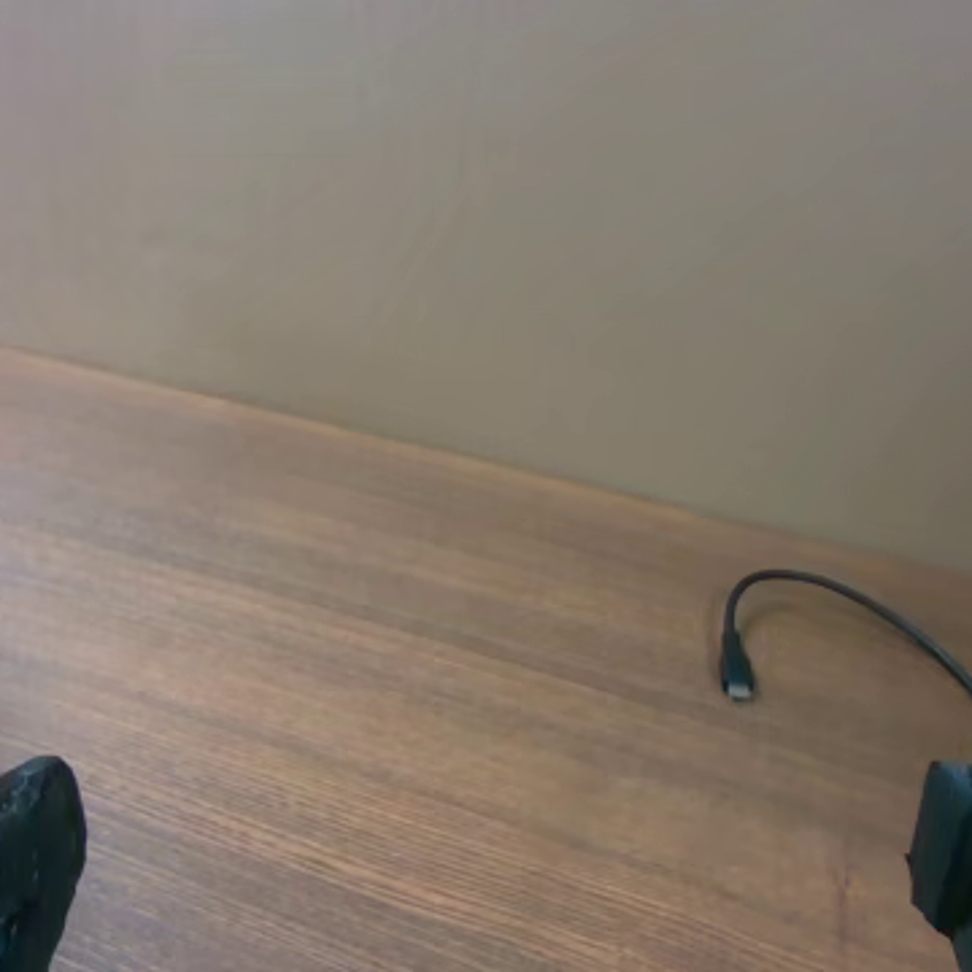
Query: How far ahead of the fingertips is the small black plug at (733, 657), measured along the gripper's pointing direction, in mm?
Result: Approximately 307 mm.
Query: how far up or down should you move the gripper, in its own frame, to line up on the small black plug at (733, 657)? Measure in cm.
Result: The TCP, moving up or down in gripper coordinates to center on the small black plug at (733, 657), needs to go 20.0 cm down.
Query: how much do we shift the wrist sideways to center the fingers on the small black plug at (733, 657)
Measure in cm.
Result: 11.3 cm right to line up with the small black plug at (733, 657).
